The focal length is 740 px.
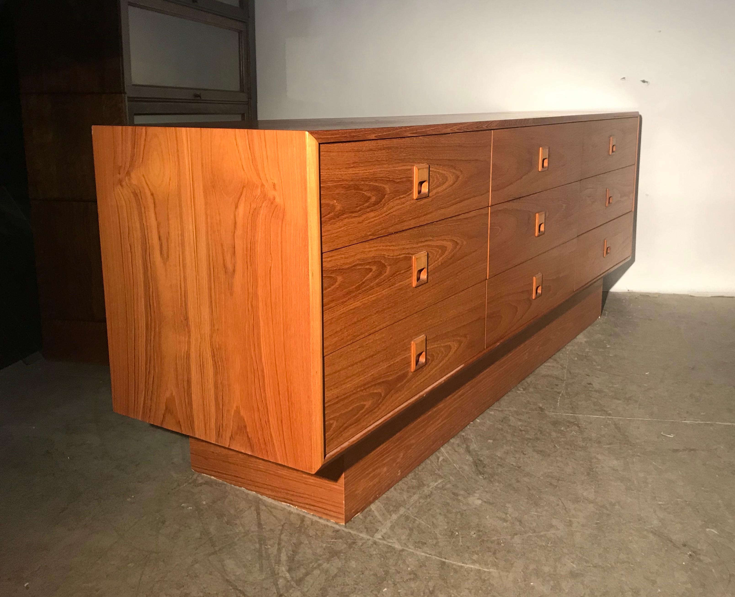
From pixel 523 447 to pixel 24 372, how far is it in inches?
56.2

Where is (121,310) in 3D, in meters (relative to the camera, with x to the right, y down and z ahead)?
(-0.46, 0.02, 1.37)

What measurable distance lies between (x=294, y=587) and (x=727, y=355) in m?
1.64

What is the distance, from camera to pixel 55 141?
2068mm

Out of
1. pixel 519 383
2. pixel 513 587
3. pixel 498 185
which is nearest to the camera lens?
pixel 513 587

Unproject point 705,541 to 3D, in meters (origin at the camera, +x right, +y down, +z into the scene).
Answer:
(0.59, 0.43, 1.29)

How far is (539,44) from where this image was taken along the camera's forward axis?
283cm

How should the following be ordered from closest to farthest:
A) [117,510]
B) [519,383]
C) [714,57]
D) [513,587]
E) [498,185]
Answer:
[513,587] < [117,510] < [498,185] < [519,383] < [714,57]

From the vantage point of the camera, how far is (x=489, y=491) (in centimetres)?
147

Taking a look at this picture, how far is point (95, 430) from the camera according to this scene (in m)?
1.75

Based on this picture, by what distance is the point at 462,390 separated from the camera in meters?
1.75

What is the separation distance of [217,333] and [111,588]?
44 cm

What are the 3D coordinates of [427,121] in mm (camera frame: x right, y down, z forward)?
(145, -429, 1785)

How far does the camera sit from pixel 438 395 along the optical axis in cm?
163

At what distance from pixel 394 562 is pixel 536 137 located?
1.10 meters

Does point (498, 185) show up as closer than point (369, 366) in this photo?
No

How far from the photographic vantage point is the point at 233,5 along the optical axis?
286 centimetres

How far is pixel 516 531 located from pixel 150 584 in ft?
2.09

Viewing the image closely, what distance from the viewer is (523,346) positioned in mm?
2066

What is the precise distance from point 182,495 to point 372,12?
2.20m

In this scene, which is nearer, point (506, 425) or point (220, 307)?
point (220, 307)

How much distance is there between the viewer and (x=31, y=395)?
1.95 meters

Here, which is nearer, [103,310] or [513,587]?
[513,587]
